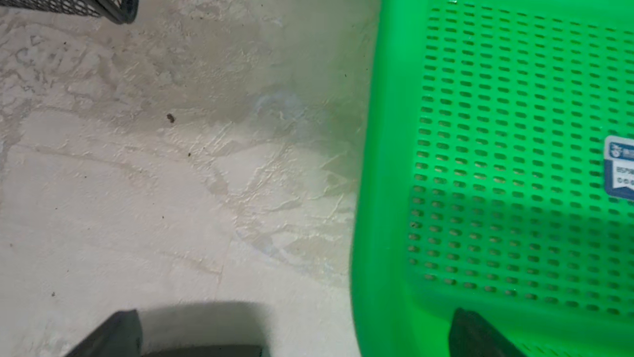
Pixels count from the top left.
**9 cm forward along the gripper axis — would that still leave it short of the green basket located at (580, 19)?
a) Yes
b) No**
a

**sideways move needed to align with the green basket located at (580, 19)?
a) 18.2 cm right
b) 18.2 cm left**
a

